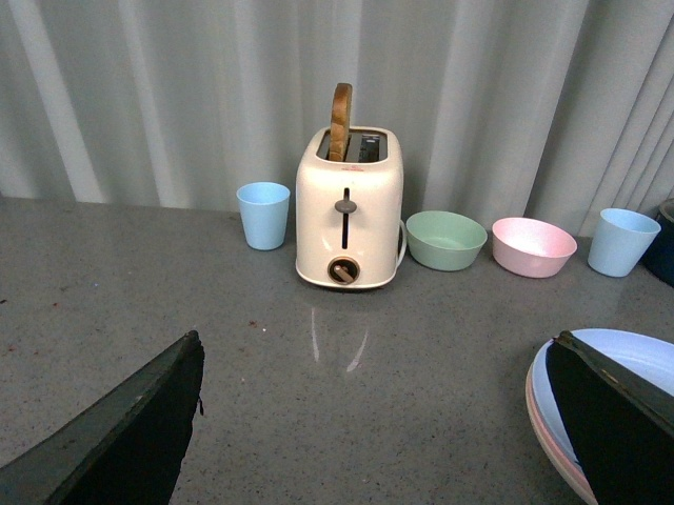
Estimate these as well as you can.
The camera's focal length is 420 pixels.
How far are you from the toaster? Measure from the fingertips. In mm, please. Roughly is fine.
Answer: 400 mm
